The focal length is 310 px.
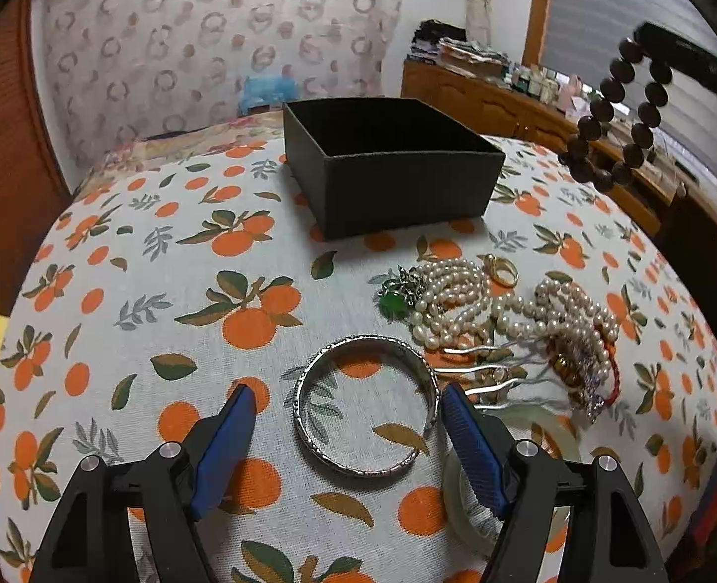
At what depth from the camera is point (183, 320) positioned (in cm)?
14.1

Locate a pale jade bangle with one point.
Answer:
(469, 513)

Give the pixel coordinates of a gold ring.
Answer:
(501, 271)

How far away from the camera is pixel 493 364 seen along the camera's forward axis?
0.134 metres

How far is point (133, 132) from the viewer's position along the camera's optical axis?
136.2 cm

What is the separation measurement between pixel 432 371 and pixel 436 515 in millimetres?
63

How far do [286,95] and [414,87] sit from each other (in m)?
0.906

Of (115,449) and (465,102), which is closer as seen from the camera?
(115,449)

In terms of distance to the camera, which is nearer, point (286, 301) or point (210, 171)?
point (286, 301)

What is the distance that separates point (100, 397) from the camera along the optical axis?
0.346 ft

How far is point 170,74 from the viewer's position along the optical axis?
4.055 feet

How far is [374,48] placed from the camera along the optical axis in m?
1.594

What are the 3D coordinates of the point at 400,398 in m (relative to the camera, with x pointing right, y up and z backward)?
(0.018, -0.046, -0.126)

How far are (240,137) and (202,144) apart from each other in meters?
0.157

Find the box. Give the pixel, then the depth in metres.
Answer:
(390, 164), 0.157 metres

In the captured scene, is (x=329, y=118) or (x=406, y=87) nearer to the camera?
(x=329, y=118)

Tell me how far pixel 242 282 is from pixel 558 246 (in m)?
0.238

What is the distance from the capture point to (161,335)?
134 millimetres

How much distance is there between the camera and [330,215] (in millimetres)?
170

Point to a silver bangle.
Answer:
[367, 405]

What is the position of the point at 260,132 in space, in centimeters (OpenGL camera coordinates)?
(-38.4, 64.0, -105.6)

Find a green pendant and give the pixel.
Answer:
[392, 301]
